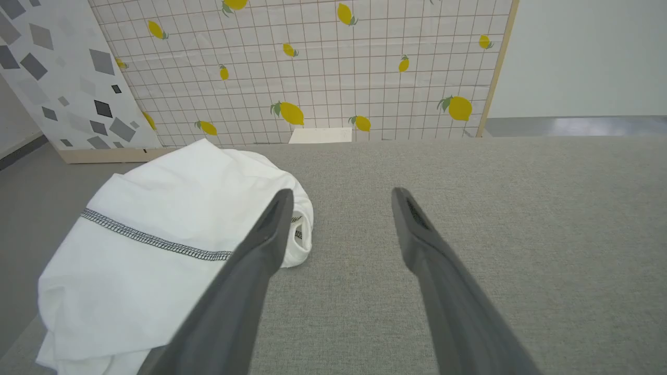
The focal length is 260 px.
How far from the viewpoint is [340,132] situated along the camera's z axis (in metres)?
0.947

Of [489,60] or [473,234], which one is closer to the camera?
[473,234]

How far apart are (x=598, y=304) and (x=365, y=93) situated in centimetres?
80.4

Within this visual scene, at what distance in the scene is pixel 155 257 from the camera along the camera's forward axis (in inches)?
8.03

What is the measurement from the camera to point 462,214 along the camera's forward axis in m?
0.281

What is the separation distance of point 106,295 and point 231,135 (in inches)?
36.23

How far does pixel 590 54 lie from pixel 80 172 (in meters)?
2.181

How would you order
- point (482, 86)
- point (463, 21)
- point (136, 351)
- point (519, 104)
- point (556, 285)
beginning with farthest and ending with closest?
1. point (519, 104)
2. point (482, 86)
3. point (463, 21)
4. point (556, 285)
5. point (136, 351)

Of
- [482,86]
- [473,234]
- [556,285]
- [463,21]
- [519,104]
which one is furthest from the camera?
[519,104]

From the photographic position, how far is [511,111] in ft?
3.492

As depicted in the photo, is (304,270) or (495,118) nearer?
(304,270)

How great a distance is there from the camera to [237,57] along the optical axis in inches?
33.22

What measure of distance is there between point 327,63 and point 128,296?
0.809 meters

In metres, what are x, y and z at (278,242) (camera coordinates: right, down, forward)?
(-0.018, 0.023, 0.090)

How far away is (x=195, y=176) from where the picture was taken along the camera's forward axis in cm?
25.6

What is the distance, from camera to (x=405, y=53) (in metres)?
0.797

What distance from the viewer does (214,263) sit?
8.38 inches

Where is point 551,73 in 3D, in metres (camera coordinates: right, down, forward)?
(0.853, -0.404, 0.956)

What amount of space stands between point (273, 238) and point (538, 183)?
359mm

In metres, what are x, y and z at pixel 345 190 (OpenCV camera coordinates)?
(0.020, 0.016, 0.333)

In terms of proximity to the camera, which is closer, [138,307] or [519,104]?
[138,307]

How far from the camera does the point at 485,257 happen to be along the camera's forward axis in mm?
235

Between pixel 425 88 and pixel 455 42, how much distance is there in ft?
0.508
